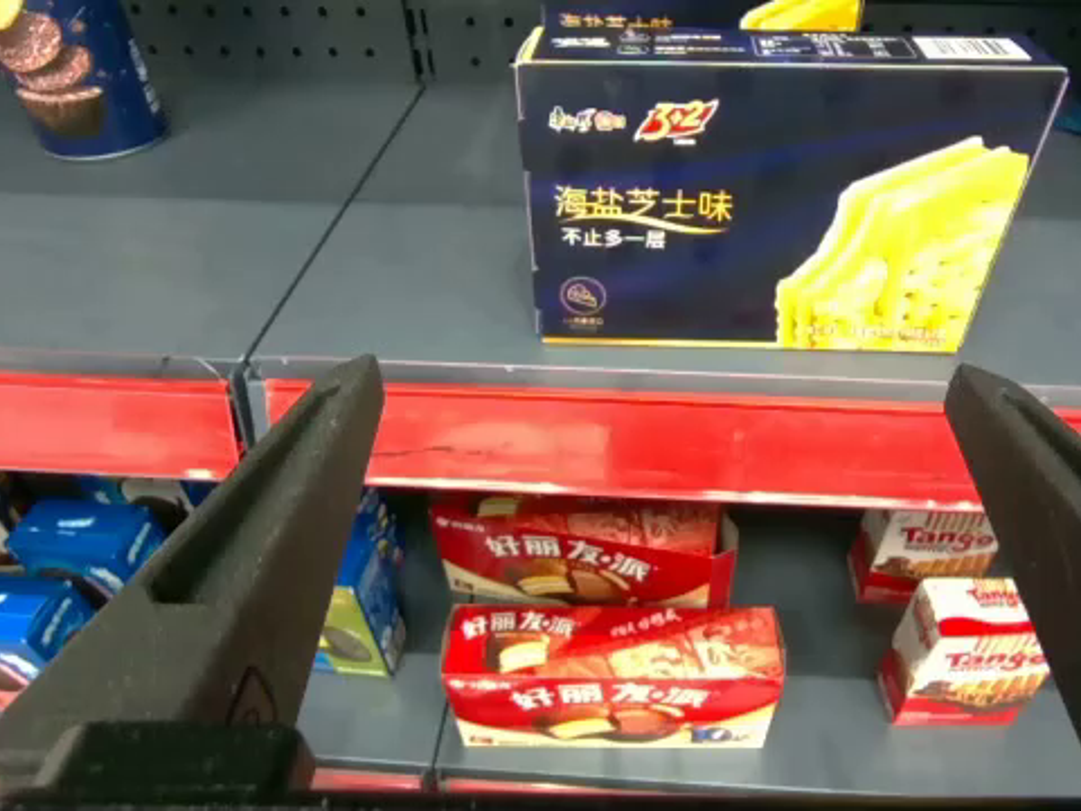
<question>If you push the grey shelf board at pixel 834,753 toward the centre of the photo, on which side of it are you, right or left? Return JSON.</question>
<answer>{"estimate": "right"}</answer>
<question>The grey shelf board at pixel 834,753 sits toward which compass direction, west or east, if this photo was taken with the camera level and looking north? Return JSON.</question>
<answer>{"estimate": "east"}</answer>
